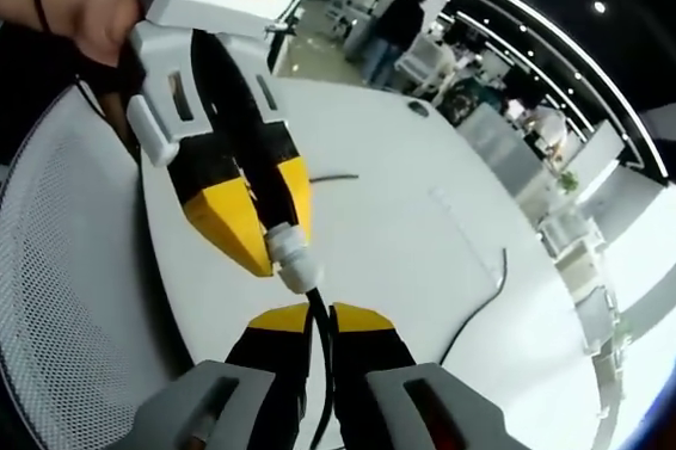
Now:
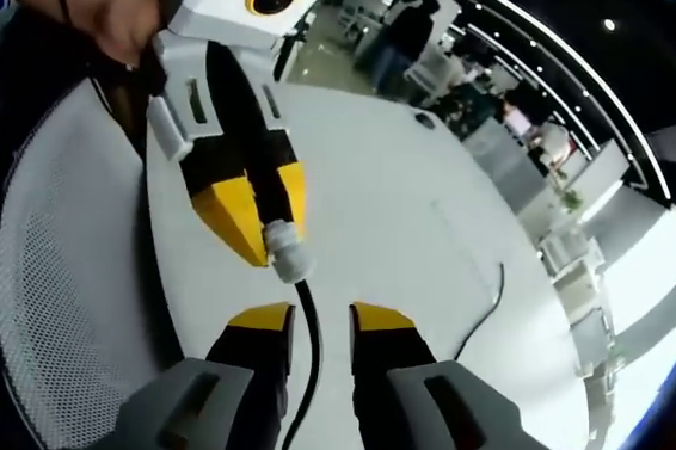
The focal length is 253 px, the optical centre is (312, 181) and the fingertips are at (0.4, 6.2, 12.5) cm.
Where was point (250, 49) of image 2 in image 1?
[240, 36]
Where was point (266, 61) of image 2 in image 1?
[260, 49]
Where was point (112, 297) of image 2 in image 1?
[115, 303]
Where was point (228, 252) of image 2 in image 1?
[228, 262]
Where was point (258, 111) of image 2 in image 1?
[252, 104]
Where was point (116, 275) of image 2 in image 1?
[117, 281]
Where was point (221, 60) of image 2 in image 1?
[208, 50]
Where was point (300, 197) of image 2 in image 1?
[304, 196]
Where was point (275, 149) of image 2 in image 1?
[274, 144]
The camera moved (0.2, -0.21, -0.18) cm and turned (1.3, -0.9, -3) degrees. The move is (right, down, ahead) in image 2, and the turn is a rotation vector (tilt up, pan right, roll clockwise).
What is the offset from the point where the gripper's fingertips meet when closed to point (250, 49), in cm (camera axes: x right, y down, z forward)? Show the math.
In image 1: (240, 36)
Lens distortion: too large to triangulate
Estimated depth ≈ 14.4 cm
Right of the camera ≈ -4.0 cm
Down from the camera ≈ -8.6 cm
From the fingertips = (right, down, depth) - fingertips = (-4.0, -8.6, 14.4) - (0.4, 6.2, 12.5) = (-4.4, -14.8, 1.9) cm
Is that point where the fingertips would close? no
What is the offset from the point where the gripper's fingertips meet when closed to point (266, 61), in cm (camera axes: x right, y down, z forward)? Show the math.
In image 1: (260, 49)
Lens distortion: too large to triangulate
Estimated depth ≈ 15.4 cm
Right of the camera ≈ -3.1 cm
Down from the camera ≈ -8.1 cm
From the fingertips = (right, down, depth) - fingertips = (-3.1, -8.1, 15.4) - (0.4, 6.2, 12.5) = (-3.5, -14.3, 2.9) cm
Is that point where the fingertips would close? no
